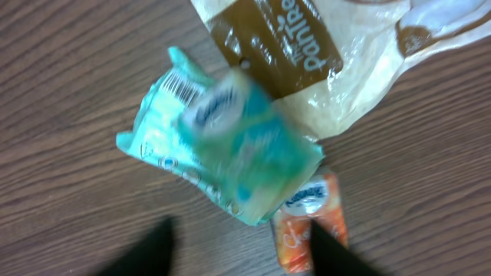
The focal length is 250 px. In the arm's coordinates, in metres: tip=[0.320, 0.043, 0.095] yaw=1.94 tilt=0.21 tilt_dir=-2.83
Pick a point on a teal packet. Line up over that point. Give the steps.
Teal packet: pixel (259, 159)
Where the gripper would land: (242, 188)
Gap right in the picture ≈ 0.008 m
Gap up in the picture ≈ 0.015 m
Picture right, in the arm's axes = (cos(yaw), sin(yaw)) = (cos(1.94), sin(1.94)) = (-0.361, 0.933)
Picture up, in the arm's axes = (-sin(yaw), cos(yaw)) = (-0.933, -0.361)
Move = gap right × picture right + gap up × picture up = 0.008 × (-0.361, 0.933) + 0.015 × (-0.933, -0.361) = (-0.017, 0.002) m
New position = tip + move = (0.320, 0.043) + (-0.017, 0.002) = (0.303, 0.045) m
Distance to move = √((-0.017)² + 0.002²) = 0.017 m
Lined up already (within 0.02 m)? 0.017 < 0.02, so yes
